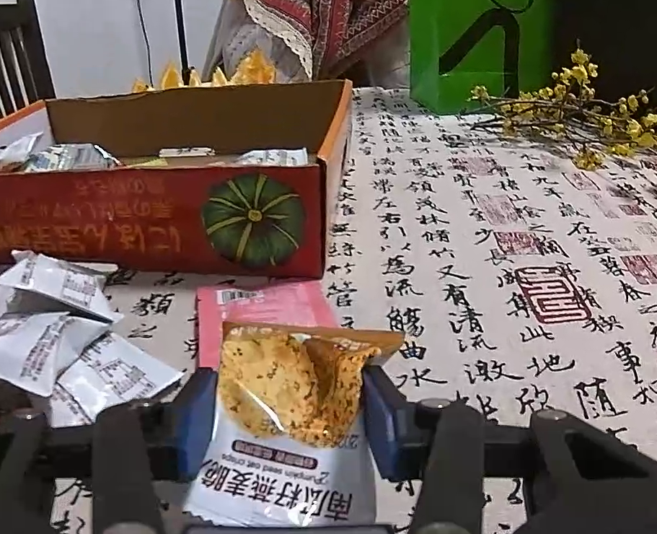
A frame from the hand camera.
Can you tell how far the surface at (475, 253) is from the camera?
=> 33.3 centimetres
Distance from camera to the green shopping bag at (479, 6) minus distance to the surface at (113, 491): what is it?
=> 49.6 centimetres
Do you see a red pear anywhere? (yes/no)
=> No
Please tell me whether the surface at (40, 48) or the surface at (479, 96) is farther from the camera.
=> The surface at (40, 48)
